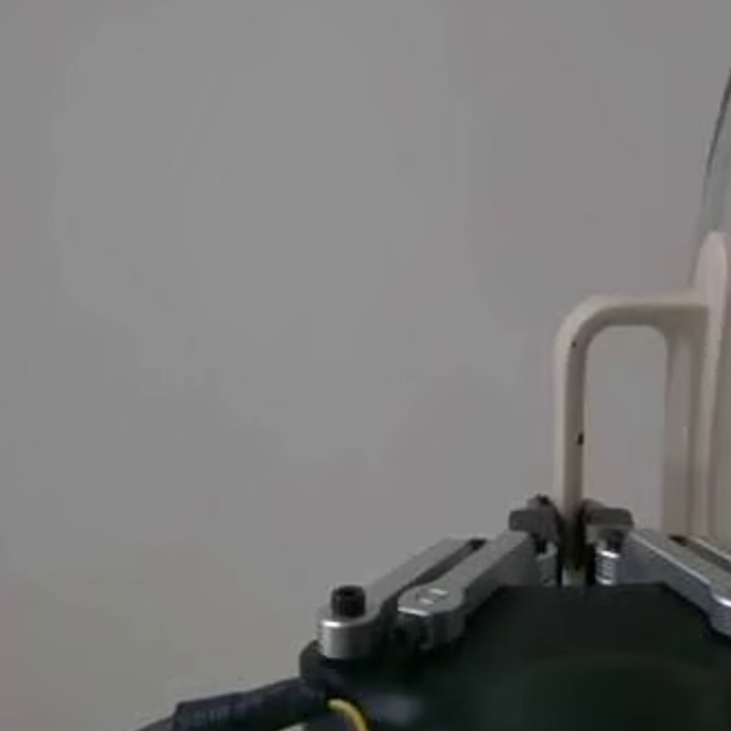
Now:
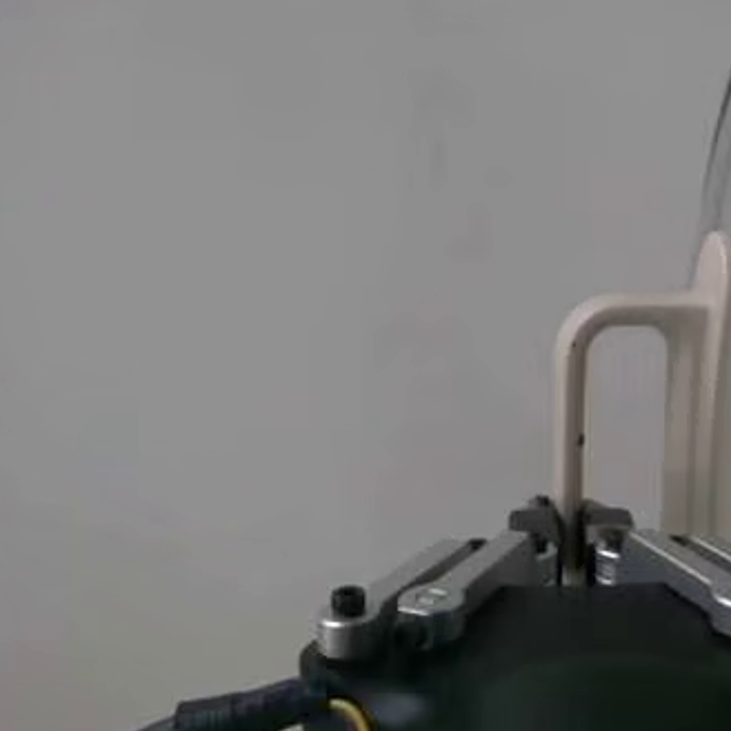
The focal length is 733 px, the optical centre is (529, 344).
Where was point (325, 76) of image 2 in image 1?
out of view
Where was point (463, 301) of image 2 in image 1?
out of view
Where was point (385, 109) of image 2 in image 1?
out of view
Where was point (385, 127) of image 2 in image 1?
out of view
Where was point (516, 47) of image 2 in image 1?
out of view
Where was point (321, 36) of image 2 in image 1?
out of view
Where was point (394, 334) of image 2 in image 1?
out of view
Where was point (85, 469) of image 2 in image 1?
out of view
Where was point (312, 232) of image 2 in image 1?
out of view
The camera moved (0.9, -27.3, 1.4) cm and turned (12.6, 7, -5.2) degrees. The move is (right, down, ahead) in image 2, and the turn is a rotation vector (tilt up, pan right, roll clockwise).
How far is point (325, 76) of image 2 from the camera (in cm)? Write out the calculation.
In image 1: out of view, so can't triangulate
Depth by eye ≈ 53.5 cm
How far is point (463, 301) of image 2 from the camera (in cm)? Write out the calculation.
In image 1: out of view, so can't triangulate
Depth by eye ≈ 54.3 cm
